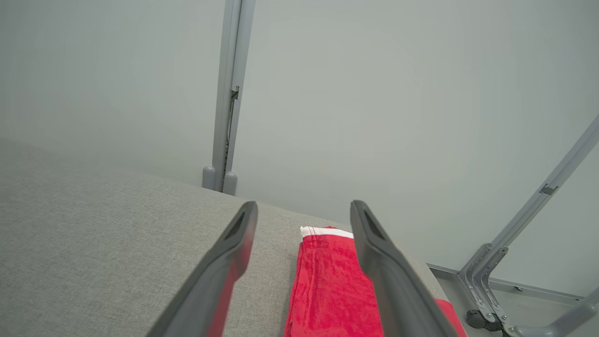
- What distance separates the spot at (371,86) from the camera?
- 67.0cm
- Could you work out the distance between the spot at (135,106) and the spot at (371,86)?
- 71.2cm
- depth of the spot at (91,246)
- 26.3cm
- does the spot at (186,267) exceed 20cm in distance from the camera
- yes
